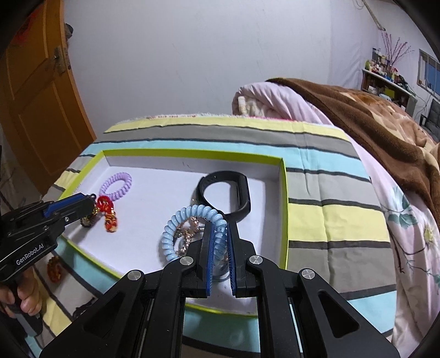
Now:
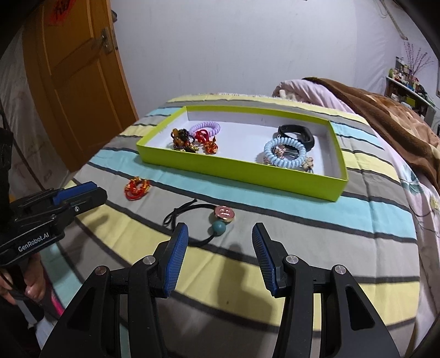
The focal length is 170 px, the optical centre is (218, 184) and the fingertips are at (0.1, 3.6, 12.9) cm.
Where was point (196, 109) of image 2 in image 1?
[114, 153]
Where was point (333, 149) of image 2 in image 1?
[280, 211]
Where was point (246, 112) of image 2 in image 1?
[164, 155]
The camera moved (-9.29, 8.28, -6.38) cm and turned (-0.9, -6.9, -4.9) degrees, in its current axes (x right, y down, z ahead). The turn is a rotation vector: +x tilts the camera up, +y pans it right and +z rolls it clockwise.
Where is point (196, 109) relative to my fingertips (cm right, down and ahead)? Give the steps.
In image 1: (114, 153)
Lens distortion: too large to triangulate
Estimated depth ≈ 31.2 cm
Right of the camera ≈ -4.4 cm
Down from the camera ≈ -15.1 cm
From the fingertips = (right, down, depth) − fingertips = (-4.4, -15.1, 31.2) − (0.1, 3.6, 12.9) = (-4.5, -18.7, 18.3) cm
Is that point where the fingertips would close? no
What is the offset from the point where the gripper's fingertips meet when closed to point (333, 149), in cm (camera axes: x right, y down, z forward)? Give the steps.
In image 1: (280, 211)
Lens distortion: too large to triangulate
Estimated depth ≈ 19.6 cm
Right of the camera ≈ 16.2 cm
Down from the camera ≈ -4.9 cm
From the fingertips = (right, down, depth) − fingertips = (16.2, -4.9, 19.6) − (0.1, 3.6, 12.9) = (16.1, -8.5, 6.7) cm
Is that point where the fingertips would close? no
